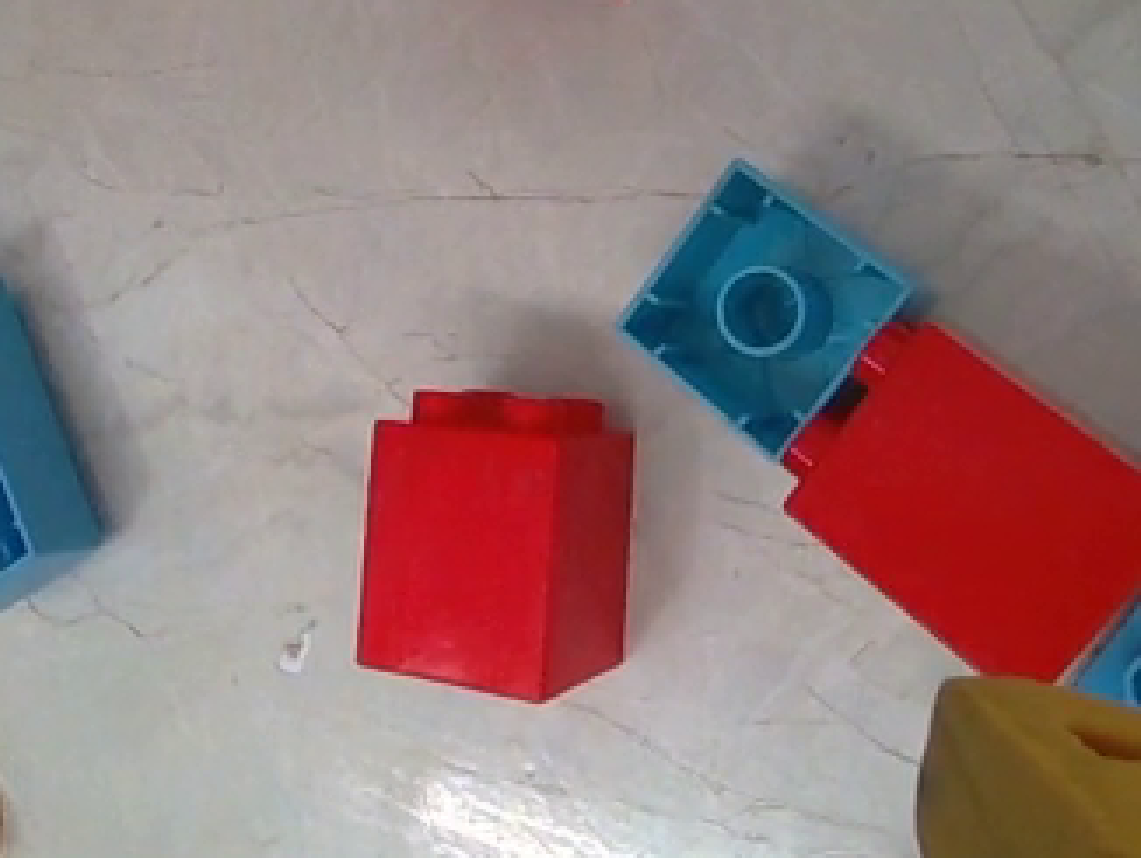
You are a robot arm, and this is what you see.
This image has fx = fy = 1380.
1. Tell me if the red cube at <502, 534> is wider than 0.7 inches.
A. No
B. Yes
B
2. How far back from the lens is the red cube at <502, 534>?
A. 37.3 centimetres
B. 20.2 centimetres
B
